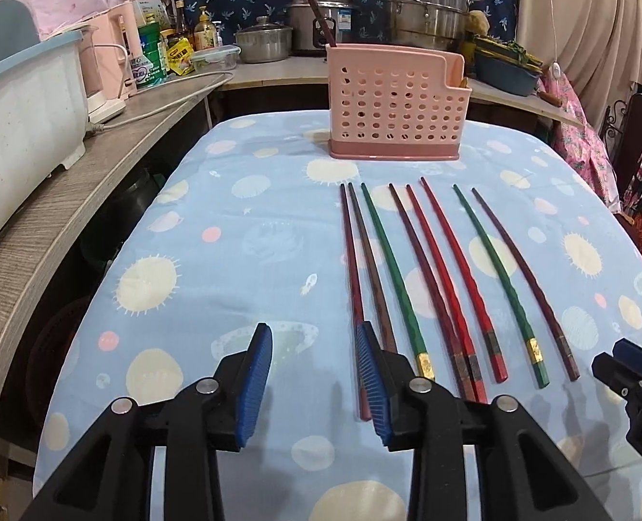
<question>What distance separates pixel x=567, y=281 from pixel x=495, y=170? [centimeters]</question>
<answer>~19.8 centimeters</answer>
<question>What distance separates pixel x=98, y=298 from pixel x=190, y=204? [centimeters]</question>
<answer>~14.6 centimeters</answer>
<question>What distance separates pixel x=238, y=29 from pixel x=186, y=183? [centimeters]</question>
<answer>~107.3 centimeters</answer>
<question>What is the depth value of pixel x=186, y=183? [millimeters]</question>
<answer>~336 millimeters</answer>
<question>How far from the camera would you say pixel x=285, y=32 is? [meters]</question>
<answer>~0.705 meters</answer>
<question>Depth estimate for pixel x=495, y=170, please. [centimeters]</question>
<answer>~35.1 centimeters</answer>
